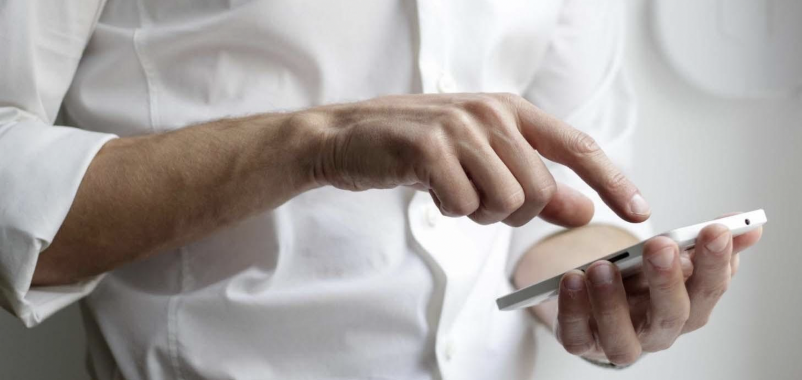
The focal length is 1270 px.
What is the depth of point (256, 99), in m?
0.70
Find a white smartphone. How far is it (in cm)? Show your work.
Pixel: (630, 257)
Edge pixels: (498, 305), (762, 212)
Size in pixels = √((762 − 498)² + (305 − 212)²) = 280 px
True size ≈ 13.7 cm
Depth = focal length × true size / size in pixels = 1270 × 13.7 / 280 = 62.1 cm
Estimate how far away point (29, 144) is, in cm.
62.9
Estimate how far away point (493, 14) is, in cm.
75.3
